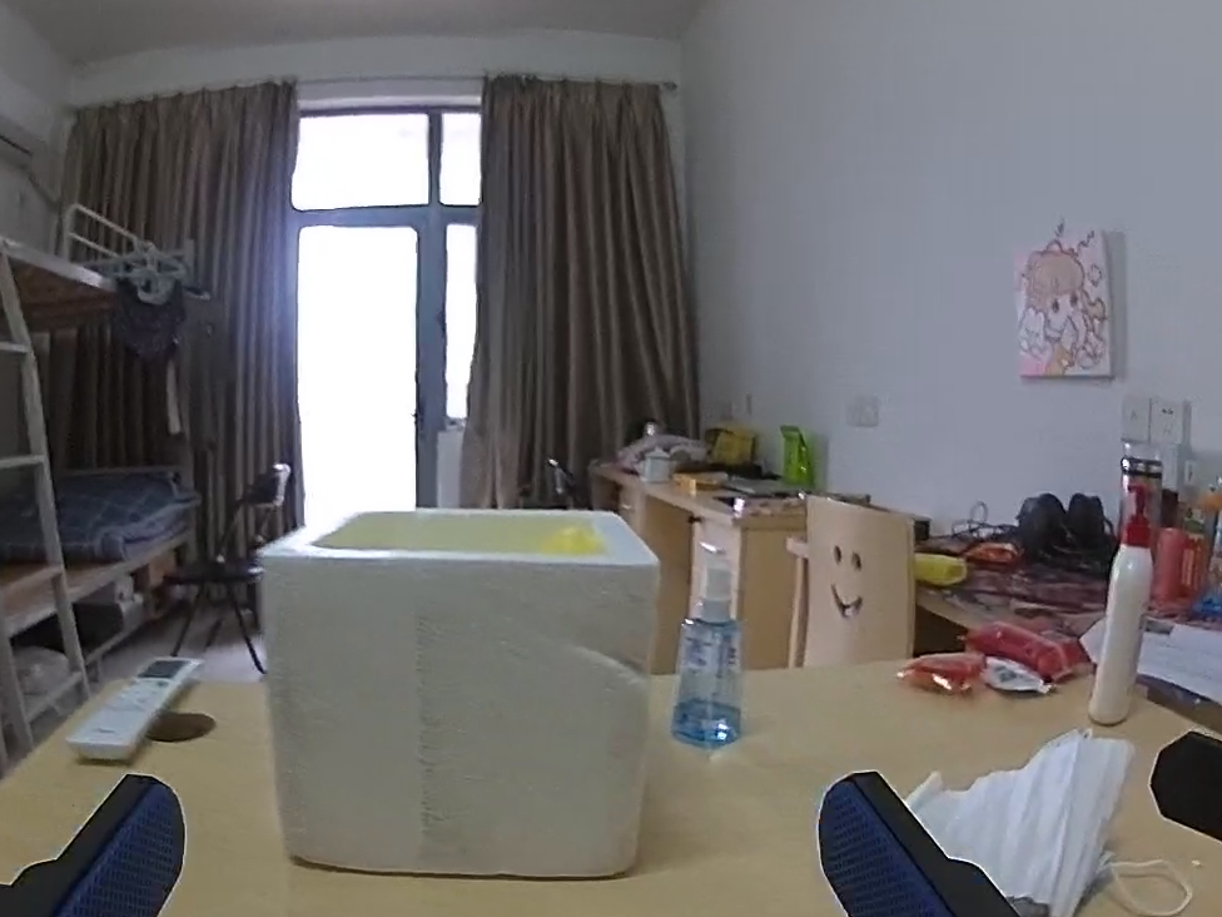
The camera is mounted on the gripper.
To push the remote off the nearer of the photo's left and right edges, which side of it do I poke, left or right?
Right.
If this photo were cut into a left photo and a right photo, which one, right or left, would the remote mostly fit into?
Left.
